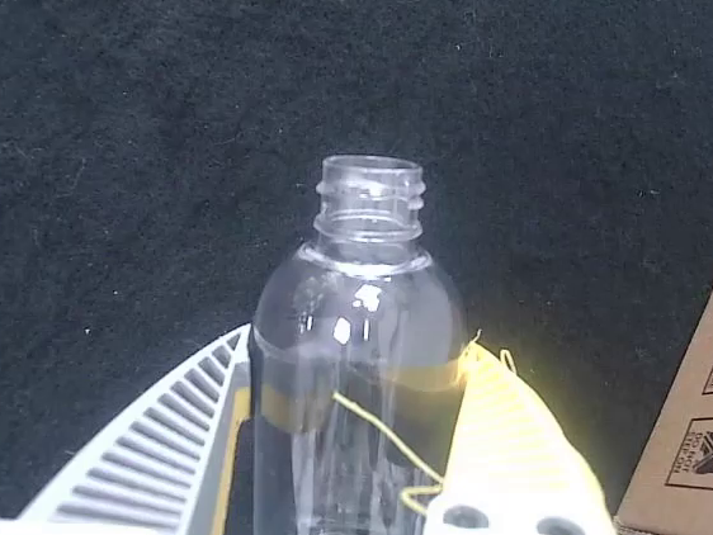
From the viewpoint of this photo, the point at (510, 123) is 8 in away.
From the lens, the box at (702, 446) is about 7 in away.
Comparing the point at (20, 146) with the point at (385, 29), the object at greater depth is the point at (385, 29).
The point at (231, 5) and the point at (642, 47) differ in depth, and the closer of them is the point at (231, 5).
As far as I can tell, the point at (248, 100) is 7 in from the camera.
A straight line from the box at (702, 446) to the point at (385, 29) would be 6 in long.
Going straight from the point at (20, 146) to the point at (231, 5) covers 3 in.
